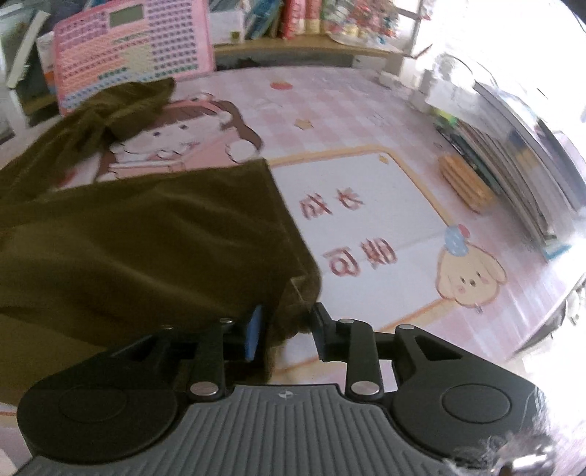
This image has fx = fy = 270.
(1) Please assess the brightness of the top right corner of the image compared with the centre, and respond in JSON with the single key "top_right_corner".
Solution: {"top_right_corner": "brighter"}
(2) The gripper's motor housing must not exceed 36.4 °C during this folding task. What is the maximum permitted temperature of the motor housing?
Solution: 36.4 °C
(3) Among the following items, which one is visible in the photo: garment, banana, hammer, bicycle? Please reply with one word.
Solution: Garment
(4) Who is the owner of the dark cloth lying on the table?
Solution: The photo cannot show that.
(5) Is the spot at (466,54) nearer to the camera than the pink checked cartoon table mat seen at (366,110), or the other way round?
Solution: The pink checked cartoon table mat seen at (366,110)
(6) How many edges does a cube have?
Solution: Twelve edges
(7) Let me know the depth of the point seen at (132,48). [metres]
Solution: 0.345 m
